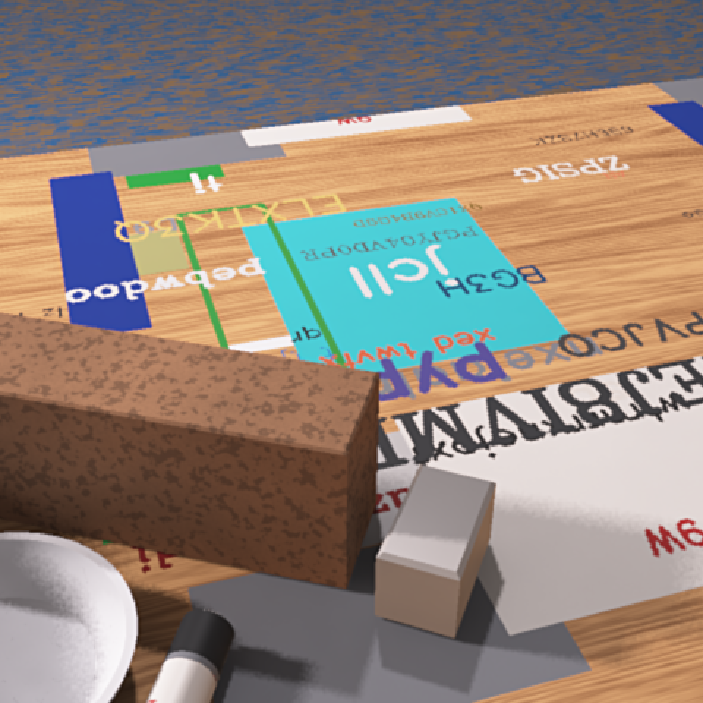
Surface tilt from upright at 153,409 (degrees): 89°
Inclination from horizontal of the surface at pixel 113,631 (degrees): 52°
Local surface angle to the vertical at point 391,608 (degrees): 0°
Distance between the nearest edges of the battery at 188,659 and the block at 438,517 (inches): 1.5 in
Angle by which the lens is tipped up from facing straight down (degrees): 55°
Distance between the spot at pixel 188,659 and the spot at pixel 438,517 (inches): 2.9 in
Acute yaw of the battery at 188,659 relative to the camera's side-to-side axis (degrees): 78°
